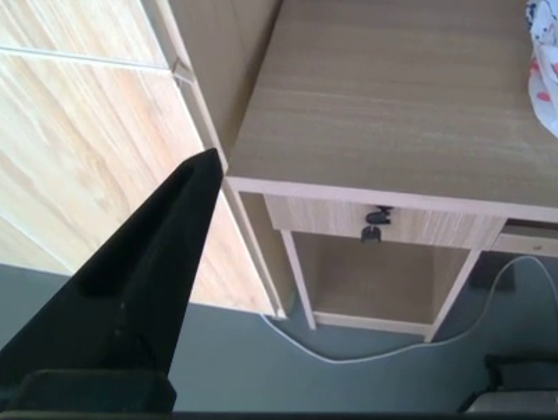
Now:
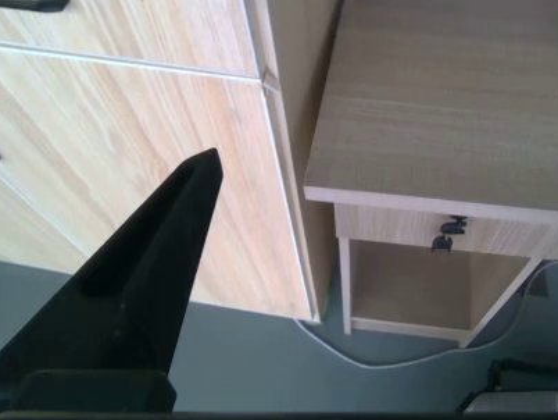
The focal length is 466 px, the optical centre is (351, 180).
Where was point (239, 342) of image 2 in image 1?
[205, 338]
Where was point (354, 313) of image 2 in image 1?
[315, 308]
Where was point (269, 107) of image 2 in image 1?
[186, 98]
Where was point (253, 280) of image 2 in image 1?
[210, 274]
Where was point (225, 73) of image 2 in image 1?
[136, 63]
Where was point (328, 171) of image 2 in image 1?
[252, 162]
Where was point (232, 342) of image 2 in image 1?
[198, 338]
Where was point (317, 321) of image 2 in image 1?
[282, 317]
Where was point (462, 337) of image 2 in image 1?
[426, 331]
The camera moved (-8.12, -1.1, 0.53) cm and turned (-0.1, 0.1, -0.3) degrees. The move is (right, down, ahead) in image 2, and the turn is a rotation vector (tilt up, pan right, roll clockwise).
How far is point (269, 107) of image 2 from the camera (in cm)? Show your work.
Same point in image 1: (186, 98)
Lens distortion: small
With the camera's turn undone = (186, 98) rotated by (0.1, -0.1, 0.3) degrees = (185, 96)
Parallax in x = 185 - 269 = -84 px
Pixels from centre = 185 - 351 = -166 px
Depth = (focal length × move right - pixels from centre × move ahead) / parallax = (466 × (-8.12) - (-166) × 0.53) / (-84) = (-3783.92 - (-87.98)) / (-84) = -3695.94 / (-84) = 44.0 cm
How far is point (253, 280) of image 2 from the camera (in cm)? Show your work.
Same point in image 1: (210, 274)
Lens distortion: small
With the camera's turn undone = (210, 274) rotated by (0.1, -0.1, 0.3) degrees = (209, 272)
Parallax in x = 209 - 253 = -44 px
Pixels from centre = 209 - 351 = -142 px
Depth = (focal length × move right - pixels from centre × move ahead) / parallax = (466 × (-8.12) - (-142) × 0.53) / (-44) = (-3783.92 - (-75.26)) / (-44) = -3708.66 / (-44) = 84.3 cm
